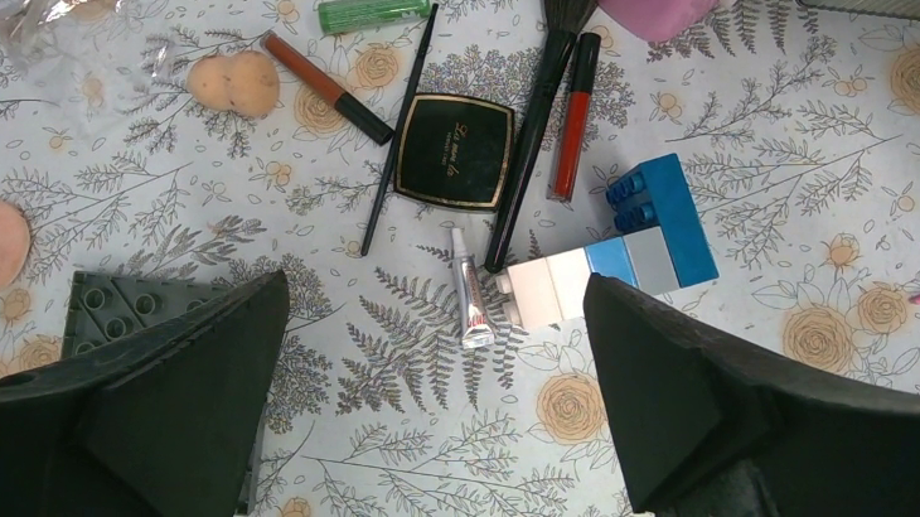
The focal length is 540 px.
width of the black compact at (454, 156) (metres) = 0.064
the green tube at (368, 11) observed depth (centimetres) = 33.2
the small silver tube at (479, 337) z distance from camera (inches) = 12.4
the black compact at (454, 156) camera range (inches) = 12.4
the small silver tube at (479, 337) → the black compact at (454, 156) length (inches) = 4.2
